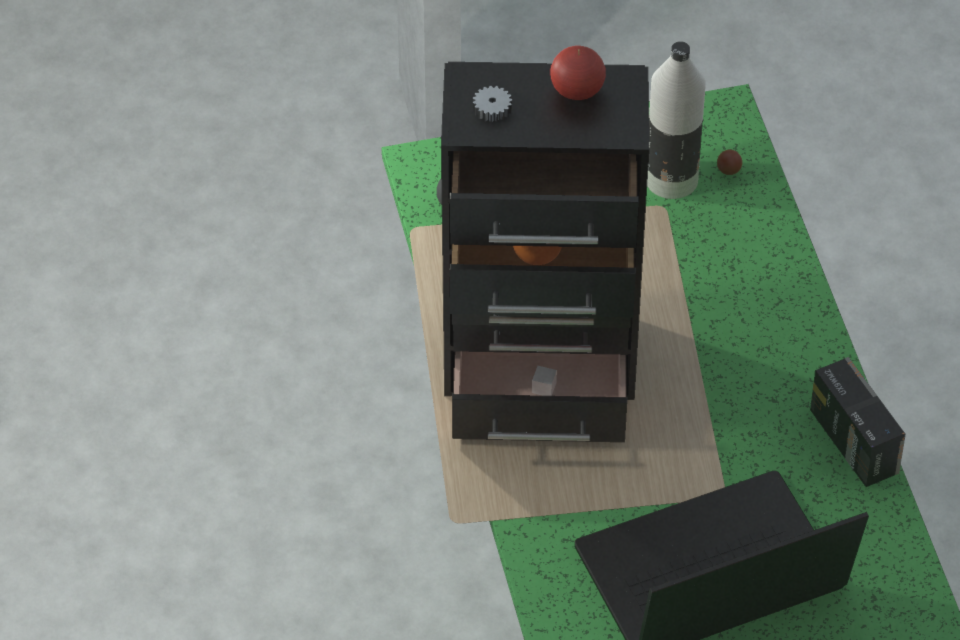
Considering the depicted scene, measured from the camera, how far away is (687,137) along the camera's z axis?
529.1cm

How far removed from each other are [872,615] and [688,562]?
0.29 meters

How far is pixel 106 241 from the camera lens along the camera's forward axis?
657.8 centimetres

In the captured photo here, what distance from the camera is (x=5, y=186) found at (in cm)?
667.4

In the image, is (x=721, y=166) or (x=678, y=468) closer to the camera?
(x=678, y=468)

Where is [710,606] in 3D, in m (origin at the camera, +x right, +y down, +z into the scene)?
(0.337, 0.419, 4.747)

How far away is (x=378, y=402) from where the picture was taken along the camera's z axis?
20.708ft

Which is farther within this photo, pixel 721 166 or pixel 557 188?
pixel 721 166

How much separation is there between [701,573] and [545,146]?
653 mm

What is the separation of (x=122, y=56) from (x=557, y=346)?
7.295ft

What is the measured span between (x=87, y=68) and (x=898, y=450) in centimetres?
252.1

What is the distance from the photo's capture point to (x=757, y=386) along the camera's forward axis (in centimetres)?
514.5

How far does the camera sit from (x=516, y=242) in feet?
15.26

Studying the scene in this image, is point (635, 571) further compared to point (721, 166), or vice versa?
point (721, 166)

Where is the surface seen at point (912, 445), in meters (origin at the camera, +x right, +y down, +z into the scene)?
(0.831, 0.241, 6.245)

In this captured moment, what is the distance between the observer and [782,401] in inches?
201.79

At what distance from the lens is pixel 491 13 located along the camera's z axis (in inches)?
275.45
